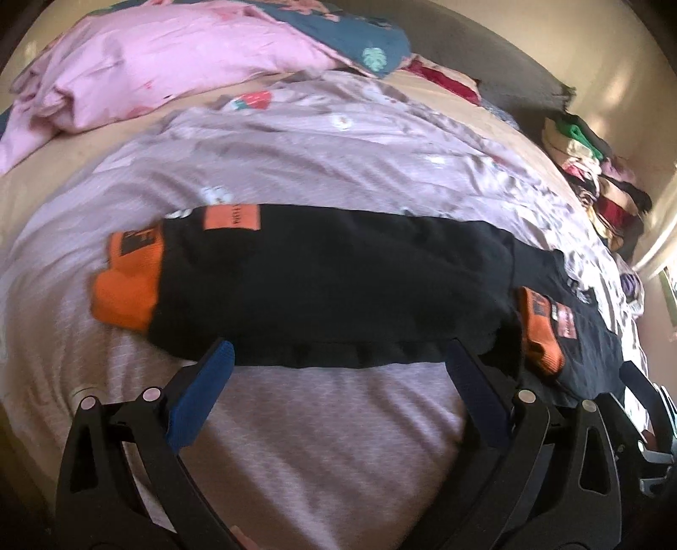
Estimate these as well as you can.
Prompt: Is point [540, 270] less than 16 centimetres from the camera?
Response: nope

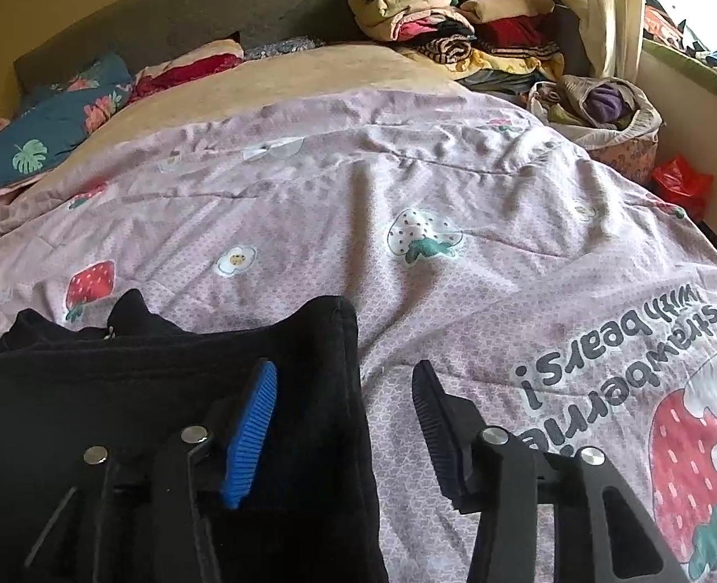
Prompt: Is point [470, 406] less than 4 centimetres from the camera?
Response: nope

